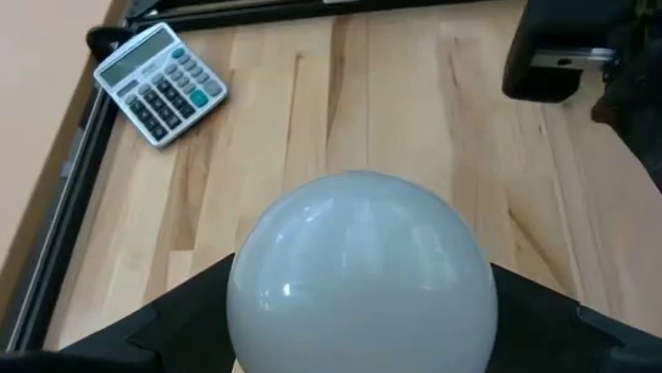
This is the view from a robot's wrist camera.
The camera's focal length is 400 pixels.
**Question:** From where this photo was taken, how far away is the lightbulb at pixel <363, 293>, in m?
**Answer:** 0.076 metres

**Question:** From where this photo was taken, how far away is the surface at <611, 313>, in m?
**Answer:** 0.338 metres

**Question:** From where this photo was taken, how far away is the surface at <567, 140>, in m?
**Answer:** 0.419 metres

